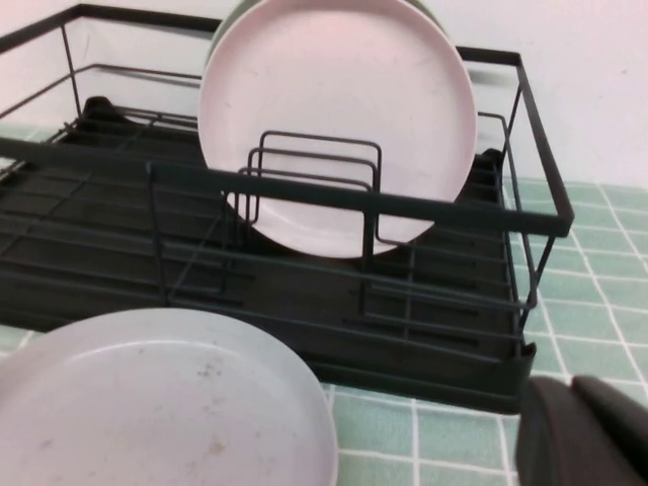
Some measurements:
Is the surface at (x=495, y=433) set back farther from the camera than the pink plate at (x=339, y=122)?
no

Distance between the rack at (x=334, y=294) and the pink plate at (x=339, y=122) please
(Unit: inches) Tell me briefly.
From the rack at (x=334, y=294) to the pink plate at (x=339, y=122) it is 4.5 in.

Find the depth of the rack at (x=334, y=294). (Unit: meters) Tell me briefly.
The depth of the rack at (x=334, y=294) is 0.408 m.

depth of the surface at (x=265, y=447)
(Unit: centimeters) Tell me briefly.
In camera coordinates, the surface at (x=265, y=447) has a depth of 31.1 cm.

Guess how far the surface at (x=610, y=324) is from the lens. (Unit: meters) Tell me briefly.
From the viewpoint of this photo, the surface at (x=610, y=324) is 0.414 m away.

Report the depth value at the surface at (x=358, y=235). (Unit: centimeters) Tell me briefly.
The distance between the lens and the surface at (x=358, y=235) is 43.6 cm.

